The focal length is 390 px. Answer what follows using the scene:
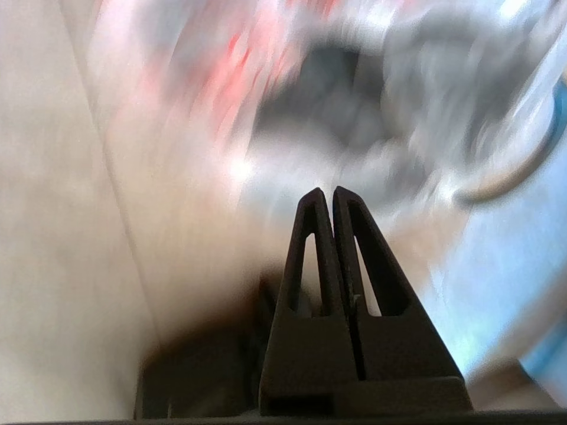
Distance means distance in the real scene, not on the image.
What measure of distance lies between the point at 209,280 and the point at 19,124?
1.104 feet

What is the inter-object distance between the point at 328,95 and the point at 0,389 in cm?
72.0

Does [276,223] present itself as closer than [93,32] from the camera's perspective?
No

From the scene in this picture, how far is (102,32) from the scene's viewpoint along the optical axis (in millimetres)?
408

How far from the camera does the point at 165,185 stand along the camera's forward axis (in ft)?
1.722

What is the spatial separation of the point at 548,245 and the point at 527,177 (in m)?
0.273

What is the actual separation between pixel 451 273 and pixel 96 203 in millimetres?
752

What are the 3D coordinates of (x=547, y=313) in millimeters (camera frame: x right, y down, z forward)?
(803, 308, 1138)

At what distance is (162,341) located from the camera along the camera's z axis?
0.691 meters

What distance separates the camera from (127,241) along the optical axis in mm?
557

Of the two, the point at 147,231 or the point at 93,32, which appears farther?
the point at 147,231

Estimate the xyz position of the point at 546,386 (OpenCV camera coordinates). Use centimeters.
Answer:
(86.7, 57.7, 123.2)

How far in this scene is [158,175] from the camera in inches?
20.21

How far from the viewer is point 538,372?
125.7 cm

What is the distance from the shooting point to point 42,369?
0.663 m

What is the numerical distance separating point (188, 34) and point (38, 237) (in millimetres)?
329

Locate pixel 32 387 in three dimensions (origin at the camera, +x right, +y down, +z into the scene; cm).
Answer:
(-43.4, 30.4, 68.2)

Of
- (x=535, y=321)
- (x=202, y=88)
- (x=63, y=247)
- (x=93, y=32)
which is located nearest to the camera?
(x=93, y=32)

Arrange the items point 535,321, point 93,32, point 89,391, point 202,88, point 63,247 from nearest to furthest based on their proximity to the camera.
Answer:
point 93,32 < point 202,88 < point 63,247 < point 89,391 < point 535,321

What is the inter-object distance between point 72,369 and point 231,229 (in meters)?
0.390

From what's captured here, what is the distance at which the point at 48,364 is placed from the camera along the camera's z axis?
65.9cm

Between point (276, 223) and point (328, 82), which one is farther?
point (276, 223)

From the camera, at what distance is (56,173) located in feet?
1.566
